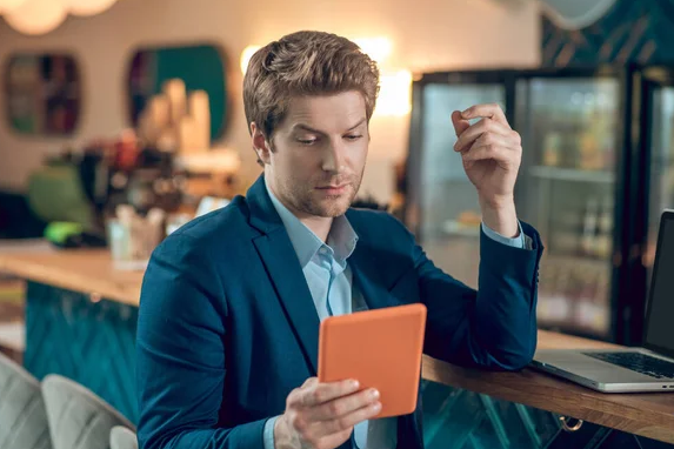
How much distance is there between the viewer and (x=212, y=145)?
8153 mm

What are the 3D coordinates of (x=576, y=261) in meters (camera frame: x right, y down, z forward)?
(1.25, 0.19, 5.18)

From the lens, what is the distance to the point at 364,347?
132 centimetres

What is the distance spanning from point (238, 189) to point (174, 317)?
17.5 feet

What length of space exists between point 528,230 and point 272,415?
58cm

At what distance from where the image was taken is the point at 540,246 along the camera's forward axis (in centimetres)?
182

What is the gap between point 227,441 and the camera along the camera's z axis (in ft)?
5.05

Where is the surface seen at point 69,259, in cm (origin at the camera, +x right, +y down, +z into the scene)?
(-97, 13, 361)

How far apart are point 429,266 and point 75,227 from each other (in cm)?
246

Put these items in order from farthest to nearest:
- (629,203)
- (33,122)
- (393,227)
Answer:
(33,122), (629,203), (393,227)

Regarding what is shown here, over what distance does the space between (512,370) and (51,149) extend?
9842mm

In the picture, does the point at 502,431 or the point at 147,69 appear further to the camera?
the point at 147,69

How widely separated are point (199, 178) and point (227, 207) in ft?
15.7

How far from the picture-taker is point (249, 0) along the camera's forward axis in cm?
785

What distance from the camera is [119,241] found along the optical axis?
3.54 metres

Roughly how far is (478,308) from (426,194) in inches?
147

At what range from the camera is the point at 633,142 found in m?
4.37

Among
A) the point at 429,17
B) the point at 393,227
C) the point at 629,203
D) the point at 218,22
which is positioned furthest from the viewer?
the point at 218,22

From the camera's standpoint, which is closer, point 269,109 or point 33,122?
point 269,109

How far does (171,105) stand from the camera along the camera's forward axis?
8206mm

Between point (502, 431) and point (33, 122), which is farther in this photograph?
point (33, 122)

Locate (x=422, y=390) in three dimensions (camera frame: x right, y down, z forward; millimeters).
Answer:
(188, 365, 2179)

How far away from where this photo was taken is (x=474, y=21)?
592 cm
